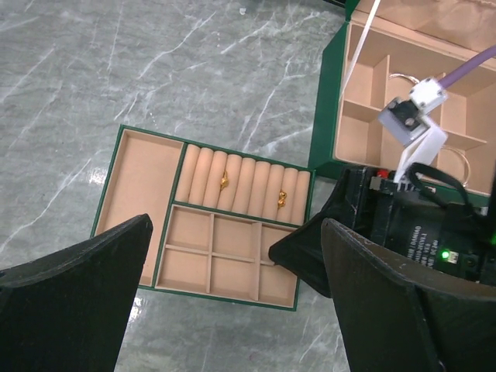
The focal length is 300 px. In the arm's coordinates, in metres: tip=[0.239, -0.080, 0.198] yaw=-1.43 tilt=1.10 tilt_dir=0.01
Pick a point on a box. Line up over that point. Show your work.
Box: at (219, 204)
Where the gripper would land: (199, 236)
Gap right in the picture ~ 0.018 m
Gap up in the picture ~ 0.034 m
Picture right, in the arm's axes = (cos(yaw), sin(yaw)) = (cos(-1.43), sin(-1.43)) = (0.140, -0.990)
Picture up, in the arm's axes = (-sin(yaw), cos(yaw)) = (0.990, 0.140)
Move = gap right * picture right + gap up * picture up = 0.018 * (0.140, -0.990) + 0.034 * (0.990, 0.140) = (0.036, -0.013) m
Target = tip + move = (0.239, -0.080) + (0.036, -0.013) = (0.275, -0.093) m
Length of the move = sqrt(0.036**2 + (-0.013)**2) = 0.038 m
Already lined up (within 0.02 m)? 0.038 >= 0.02, so no
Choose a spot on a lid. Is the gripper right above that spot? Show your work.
Lid: at (462, 22)
Where the gripper would land: (199, 236)
Gap right in the picture ~ 0.279 m
Gap up in the picture ~ 0.247 m
Picture right, in the arm's axes = (cos(yaw), sin(yaw)) = (cos(-1.43), sin(-1.43)) = (0.140, -0.990)
Picture up, in the arm's axes = (-sin(yaw), cos(yaw)) = (0.990, 0.140)
Move = gap right * picture right + gap up * picture up = 0.279 * (0.140, -0.990) + 0.247 * (0.990, 0.140) = (0.284, -0.242) m
Target = tip + move = (0.239, -0.080) + (0.284, -0.242) = (0.523, -0.322) m
Length of the move = sqrt(0.284**2 + (-0.242)**2) = 0.373 m
Lined up (within 0.02 m)? 0.373 >= 0.02, so no
